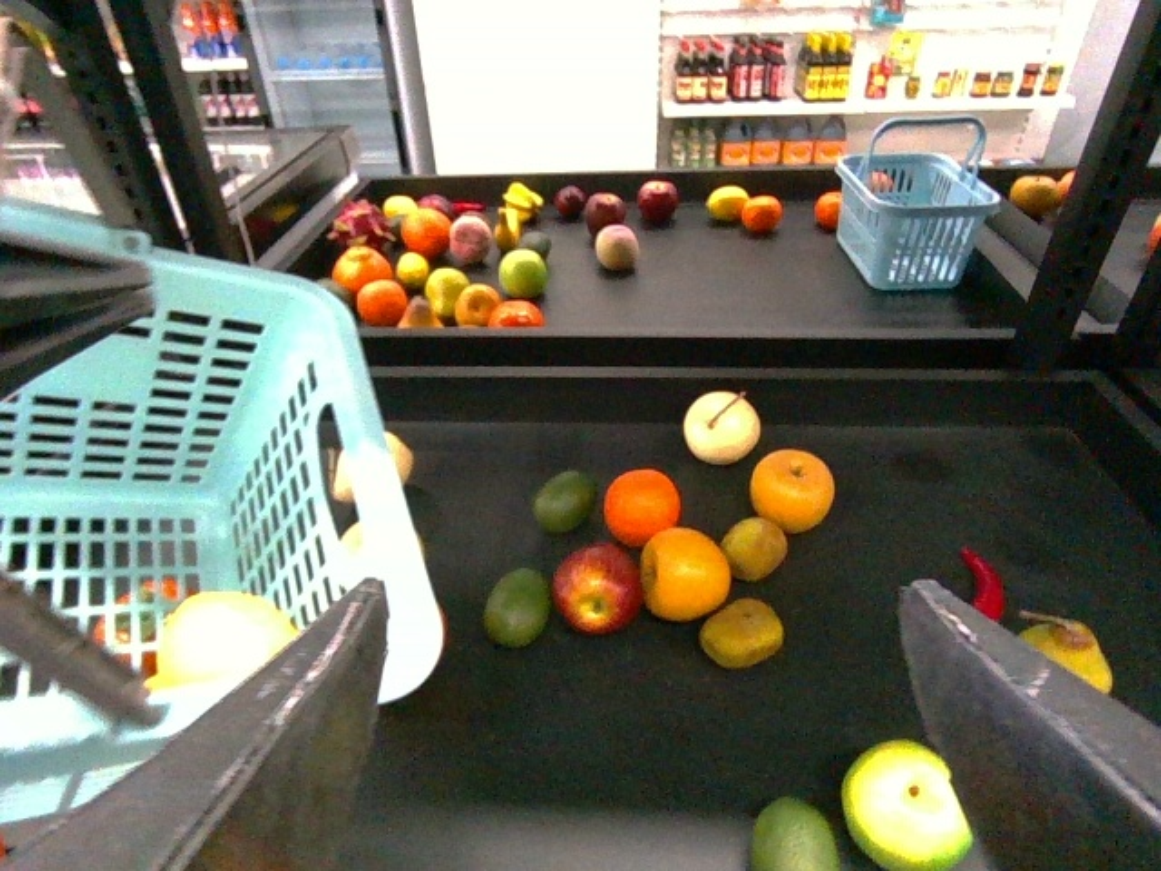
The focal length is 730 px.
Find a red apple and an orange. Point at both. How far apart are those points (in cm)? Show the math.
Red apple: at (599, 588), depth ≈ 65.4 cm
Orange: at (682, 574), depth ≈ 66.6 cm
Gap across the image ≈ 7.8 cm
Depth gap = 66.6 − 65.4 = 1.2 cm
Total distance = √(gap across the image² + depth gap²) = √(7.8² + 1.2²) = 7.9 cm
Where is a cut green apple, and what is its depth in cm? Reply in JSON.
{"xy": [900, 806], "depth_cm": 48.3}
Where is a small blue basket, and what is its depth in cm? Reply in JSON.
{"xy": [900, 220], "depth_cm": 116.1}
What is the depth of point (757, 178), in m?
1.631
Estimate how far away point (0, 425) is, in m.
0.462
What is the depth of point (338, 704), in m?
0.083
